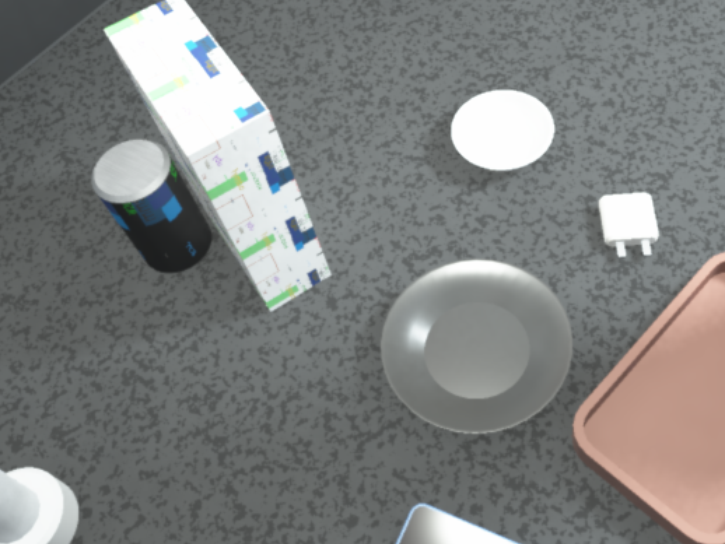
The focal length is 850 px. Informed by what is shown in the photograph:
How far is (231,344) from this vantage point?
0.759 metres

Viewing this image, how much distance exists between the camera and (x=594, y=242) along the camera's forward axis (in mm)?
752

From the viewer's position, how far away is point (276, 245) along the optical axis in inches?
27.67

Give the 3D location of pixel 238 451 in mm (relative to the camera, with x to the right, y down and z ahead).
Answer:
(-99, 144, 709)

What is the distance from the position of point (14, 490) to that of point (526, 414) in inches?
14.88

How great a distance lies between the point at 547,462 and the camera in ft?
2.167

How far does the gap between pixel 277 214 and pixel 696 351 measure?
1.167 feet

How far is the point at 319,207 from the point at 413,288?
14.1 cm

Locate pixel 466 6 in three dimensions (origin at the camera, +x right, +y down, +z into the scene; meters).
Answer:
(0.115, -0.296, 0.929)

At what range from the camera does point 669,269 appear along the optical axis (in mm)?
726

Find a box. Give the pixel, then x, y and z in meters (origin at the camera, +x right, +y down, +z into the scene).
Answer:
[223,147], at (-0.095, -0.085, 0.591)

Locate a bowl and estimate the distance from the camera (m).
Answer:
(503,130), 0.827 m

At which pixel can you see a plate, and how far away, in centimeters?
[476, 346], 71.5 centimeters

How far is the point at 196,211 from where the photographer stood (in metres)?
0.777

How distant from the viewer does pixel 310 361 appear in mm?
739

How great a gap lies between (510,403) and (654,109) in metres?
0.343

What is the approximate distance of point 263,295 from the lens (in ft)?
2.445
